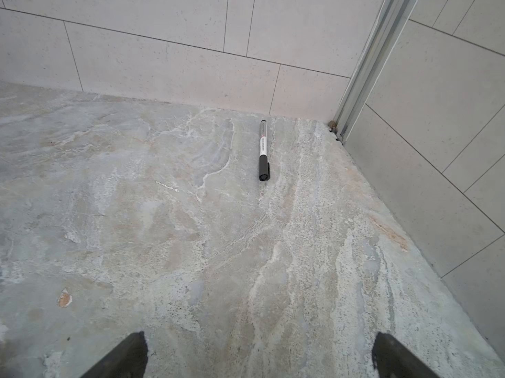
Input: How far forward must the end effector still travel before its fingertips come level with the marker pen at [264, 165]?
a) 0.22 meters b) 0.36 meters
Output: a)
